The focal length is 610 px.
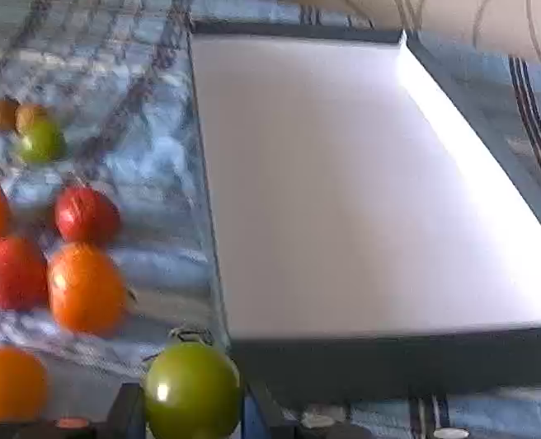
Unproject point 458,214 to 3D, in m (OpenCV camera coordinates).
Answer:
(0.107, -0.004, 0.338)

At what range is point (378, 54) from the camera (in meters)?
0.460

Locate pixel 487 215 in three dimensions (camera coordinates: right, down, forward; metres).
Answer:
(0.126, -0.003, 0.341)

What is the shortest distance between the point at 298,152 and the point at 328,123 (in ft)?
0.142

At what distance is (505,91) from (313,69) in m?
0.162

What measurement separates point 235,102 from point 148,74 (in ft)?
0.265

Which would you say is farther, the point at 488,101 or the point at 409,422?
the point at 488,101

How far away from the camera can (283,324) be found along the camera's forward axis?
262 mm

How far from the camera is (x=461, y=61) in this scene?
488 millimetres

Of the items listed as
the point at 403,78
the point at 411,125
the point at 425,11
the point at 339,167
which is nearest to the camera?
the point at 339,167

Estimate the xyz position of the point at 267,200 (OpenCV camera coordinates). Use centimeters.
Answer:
(-0.1, -1.0, 33.1)

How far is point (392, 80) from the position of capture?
1.479 feet

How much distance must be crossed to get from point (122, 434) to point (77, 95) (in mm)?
359

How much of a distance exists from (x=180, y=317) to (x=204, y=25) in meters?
0.248

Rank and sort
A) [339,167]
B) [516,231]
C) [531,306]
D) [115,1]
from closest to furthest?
[531,306]
[516,231]
[339,167]
[115,1]

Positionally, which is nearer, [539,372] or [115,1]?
[539,372]

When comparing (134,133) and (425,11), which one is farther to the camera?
(425,11)

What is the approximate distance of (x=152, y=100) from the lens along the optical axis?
413mm

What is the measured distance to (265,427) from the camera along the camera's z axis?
10.4cm

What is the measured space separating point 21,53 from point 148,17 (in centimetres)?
11.0

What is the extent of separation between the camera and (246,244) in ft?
0.990

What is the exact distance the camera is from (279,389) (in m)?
0.219

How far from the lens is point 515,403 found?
0.239m
